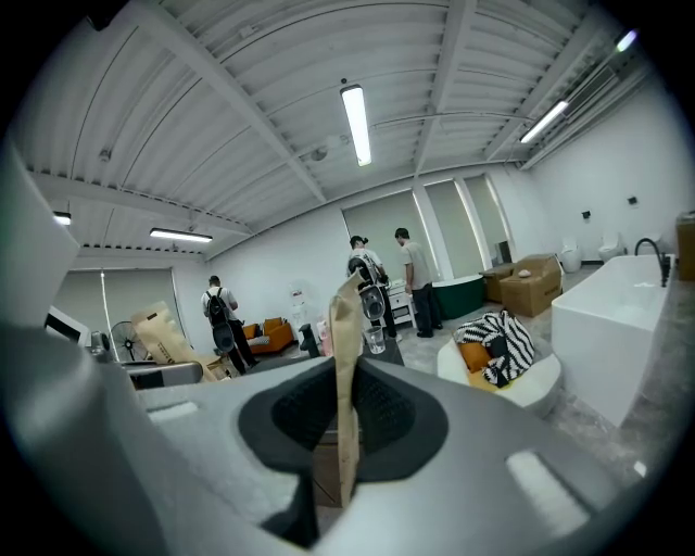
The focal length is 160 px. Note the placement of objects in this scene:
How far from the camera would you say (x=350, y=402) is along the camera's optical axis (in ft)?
0.315

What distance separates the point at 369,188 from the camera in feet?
10.699

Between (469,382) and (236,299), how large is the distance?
4.774 meters

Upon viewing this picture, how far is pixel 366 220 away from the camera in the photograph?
133.60 inches

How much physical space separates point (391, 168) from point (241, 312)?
4.837m

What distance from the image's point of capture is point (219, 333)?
2.118 meters

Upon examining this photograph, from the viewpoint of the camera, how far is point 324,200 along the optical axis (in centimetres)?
311.1

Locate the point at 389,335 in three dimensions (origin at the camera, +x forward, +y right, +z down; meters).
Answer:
(2.454, 0.640, 0.900)

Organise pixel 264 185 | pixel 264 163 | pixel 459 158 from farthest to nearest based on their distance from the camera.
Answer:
pixel 459 158 > pixel 264 185 > pixel 264 163

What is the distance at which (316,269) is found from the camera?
136.12 inches

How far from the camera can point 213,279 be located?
7.428ft

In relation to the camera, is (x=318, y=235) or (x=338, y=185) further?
(x=318, y=235)

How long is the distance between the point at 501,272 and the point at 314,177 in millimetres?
3576

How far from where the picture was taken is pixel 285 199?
296.4 centimetres

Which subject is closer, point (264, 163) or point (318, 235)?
point (264, 163)

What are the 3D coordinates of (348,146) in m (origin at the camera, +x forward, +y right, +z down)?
(2.041, -0.006, -1.942)

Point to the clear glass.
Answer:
[375,341]

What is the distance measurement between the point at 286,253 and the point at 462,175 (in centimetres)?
438.1
